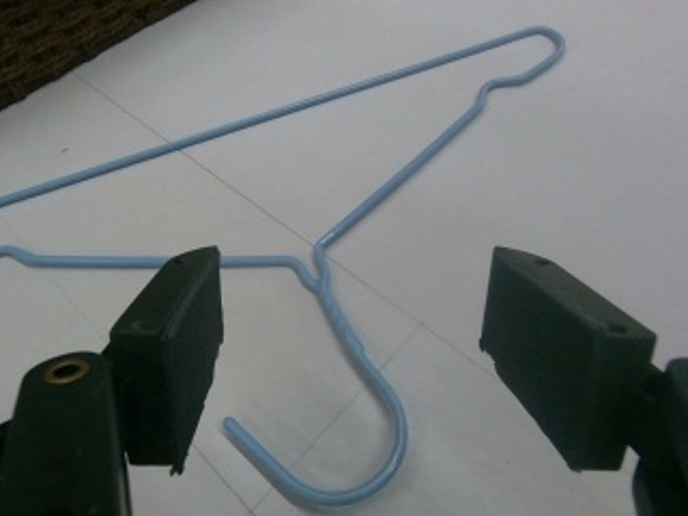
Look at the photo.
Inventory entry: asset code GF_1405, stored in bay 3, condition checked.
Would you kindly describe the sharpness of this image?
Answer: Slightly soft and grainy
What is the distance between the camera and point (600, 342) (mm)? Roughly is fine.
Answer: 71
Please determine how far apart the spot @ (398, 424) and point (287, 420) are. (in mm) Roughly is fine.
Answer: 40
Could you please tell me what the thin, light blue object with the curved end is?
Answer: It is a clothes hanger.
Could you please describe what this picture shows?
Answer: A light blue clothes hanger lies on a pale surface marked with thin lines, with two dark gripper fingers in the foreground and a brown woven object in the top left corner.
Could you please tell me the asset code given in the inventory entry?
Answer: GF_1405
